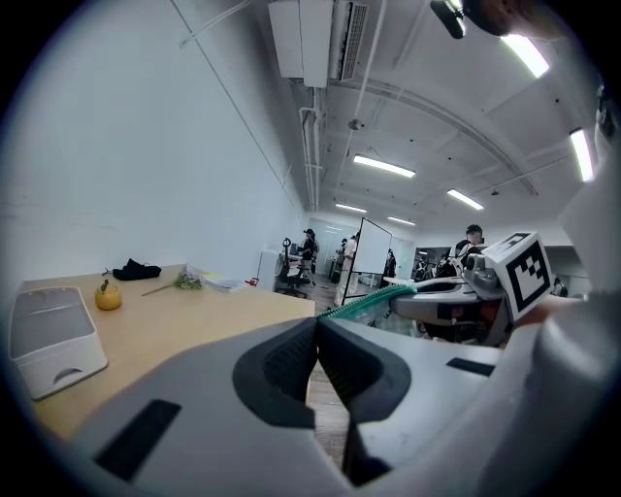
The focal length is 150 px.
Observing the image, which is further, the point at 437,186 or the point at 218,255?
the point at 437,186

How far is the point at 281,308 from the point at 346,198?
16.634ft

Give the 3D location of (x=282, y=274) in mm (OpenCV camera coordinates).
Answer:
(-581, 507, 2693)

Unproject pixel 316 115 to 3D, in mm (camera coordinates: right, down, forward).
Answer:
(41, -1815, 1606)

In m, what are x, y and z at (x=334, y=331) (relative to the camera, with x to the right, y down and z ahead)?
(0.013, 0.055, 0.088)

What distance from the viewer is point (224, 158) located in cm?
106.5

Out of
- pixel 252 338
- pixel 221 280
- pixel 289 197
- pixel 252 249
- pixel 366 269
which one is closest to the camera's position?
pixel 252 338

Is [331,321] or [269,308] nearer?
[331,321]

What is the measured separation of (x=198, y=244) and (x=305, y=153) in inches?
94.78

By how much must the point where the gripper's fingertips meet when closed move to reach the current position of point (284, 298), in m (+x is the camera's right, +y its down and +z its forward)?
(-0.178, 0.247, 0.714)

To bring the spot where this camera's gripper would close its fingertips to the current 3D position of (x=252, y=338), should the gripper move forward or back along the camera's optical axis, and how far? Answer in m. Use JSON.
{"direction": "back", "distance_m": 0.039}

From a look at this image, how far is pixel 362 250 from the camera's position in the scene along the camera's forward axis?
2.363m

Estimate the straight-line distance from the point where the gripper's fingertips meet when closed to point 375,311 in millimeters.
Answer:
100

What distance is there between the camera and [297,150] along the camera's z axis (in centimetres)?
310.1

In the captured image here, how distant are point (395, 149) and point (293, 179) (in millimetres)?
2521

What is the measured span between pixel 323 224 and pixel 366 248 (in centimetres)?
283.0

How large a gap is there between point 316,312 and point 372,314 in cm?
247.7

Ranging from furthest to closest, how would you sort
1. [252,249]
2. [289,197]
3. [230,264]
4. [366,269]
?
[289,197] > [366,269] > [252,249] > [230,264]

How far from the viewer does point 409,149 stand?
2.593m

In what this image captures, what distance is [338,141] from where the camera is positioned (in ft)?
9.960

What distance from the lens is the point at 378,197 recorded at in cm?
510.3

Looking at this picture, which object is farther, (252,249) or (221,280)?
(252,249)

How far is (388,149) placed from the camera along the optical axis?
279.9cm

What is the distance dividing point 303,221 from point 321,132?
3225mm

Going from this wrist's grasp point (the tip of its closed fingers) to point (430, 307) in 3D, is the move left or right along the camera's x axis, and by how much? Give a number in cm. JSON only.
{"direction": "right", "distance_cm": 12.3}

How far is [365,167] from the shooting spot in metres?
3.790

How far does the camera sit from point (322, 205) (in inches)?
201.45
